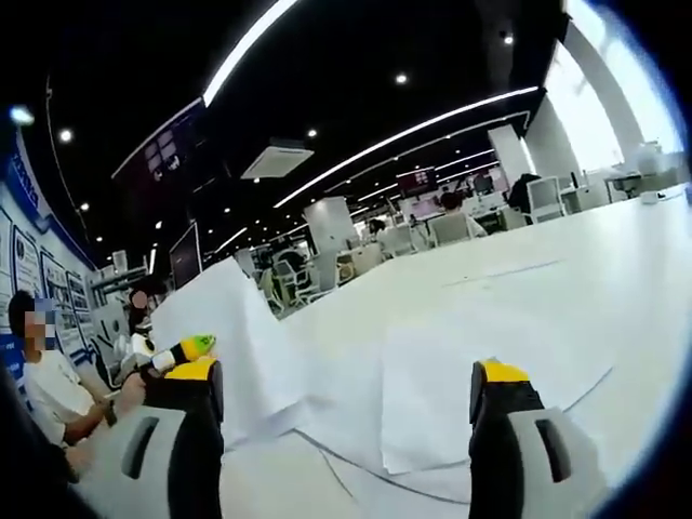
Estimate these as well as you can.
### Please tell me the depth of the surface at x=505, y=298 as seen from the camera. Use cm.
29.6 cm

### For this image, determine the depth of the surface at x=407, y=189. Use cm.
295.6 cm

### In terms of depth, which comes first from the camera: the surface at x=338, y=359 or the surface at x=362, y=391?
the surface at x=362, y=391

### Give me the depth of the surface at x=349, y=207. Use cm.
523.1 cm

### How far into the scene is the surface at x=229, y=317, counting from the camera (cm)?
29.1 cm

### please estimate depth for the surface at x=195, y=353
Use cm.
23.0 cm

